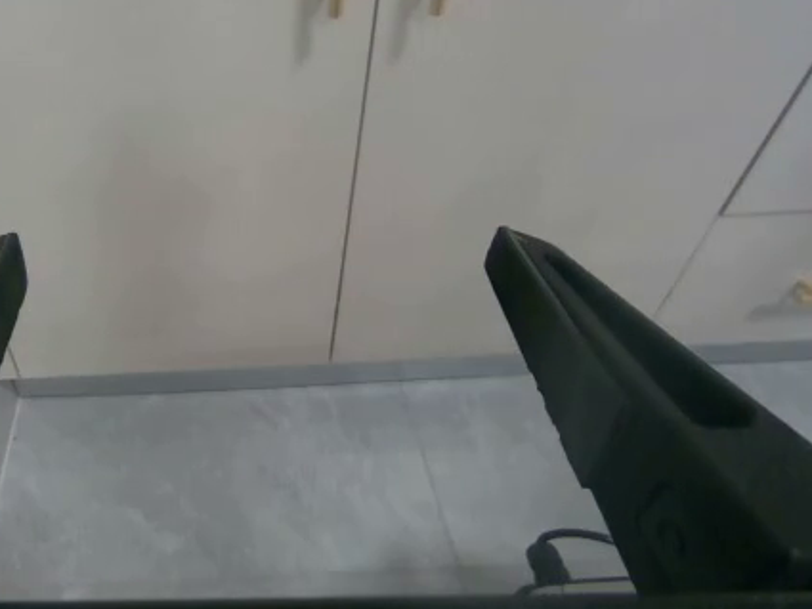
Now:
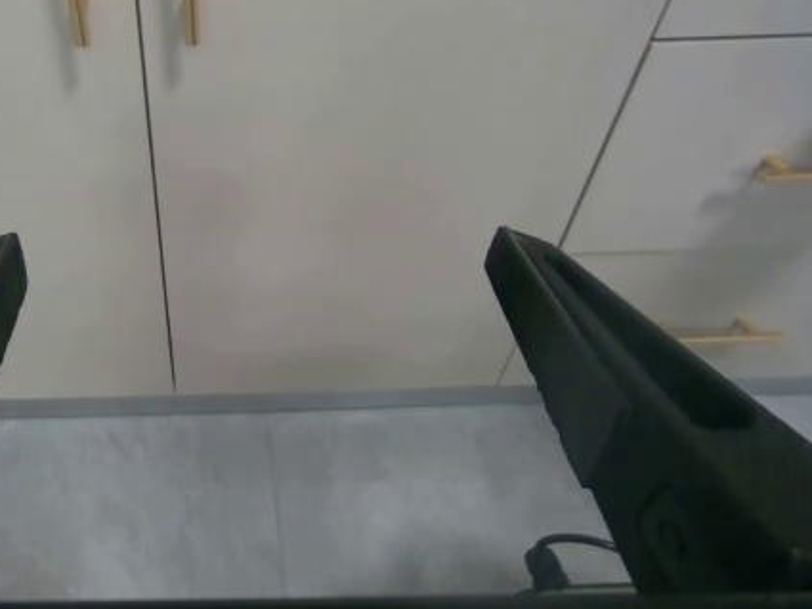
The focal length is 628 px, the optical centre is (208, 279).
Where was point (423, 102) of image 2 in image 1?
[619, 75]
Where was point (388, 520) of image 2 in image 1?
[534, 477]
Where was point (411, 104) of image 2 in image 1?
[608, 77]
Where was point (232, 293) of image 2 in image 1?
[406, 262]
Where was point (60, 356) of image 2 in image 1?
[233, 328]
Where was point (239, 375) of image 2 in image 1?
[394, 343]
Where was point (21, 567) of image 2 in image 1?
[195, 533]
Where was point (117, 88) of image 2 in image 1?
[351, 65]
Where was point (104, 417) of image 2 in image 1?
[242, 392]
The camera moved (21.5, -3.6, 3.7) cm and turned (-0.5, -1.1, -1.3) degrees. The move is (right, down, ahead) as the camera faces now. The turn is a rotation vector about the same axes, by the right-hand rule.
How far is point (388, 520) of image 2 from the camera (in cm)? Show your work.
Match in image 1: (534, 477)
Lens distortion: small
Without the rotation = (534, 477) rotated by (0.5, 1.1, 1.3) degrees = (544, 480)
Disparity in x = 544 - 388 = 156 px
Pixels from centre = 544 - 208 = 336 px
Depth = (focal length × move right - pixels from centre × move ahead) / disparity = (628 × 21.5 - 336 × 3.7) / 156 = (13502 - 1243.2) / 156 = 12258.8 / 156 = 78.6 cm
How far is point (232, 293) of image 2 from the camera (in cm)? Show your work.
Match in image 1: (406, 262)
Lens distortion: small
Without the rotation = (406, 262) rotated by (0.5, 1.1, 1.3) degrees = (420, 261)
Disparity in x = 420 - 232 = 188 px
Pixels from centre = 420 - 208 = 212 px
Depth = (focal length × move right - pixels from centre × move ahead) / disparity = (628 × 21.5 - 212 × 3.7) / 188 = (13502 - 784.4) / 188 = 12717.6 / 188 = 67.6 cm
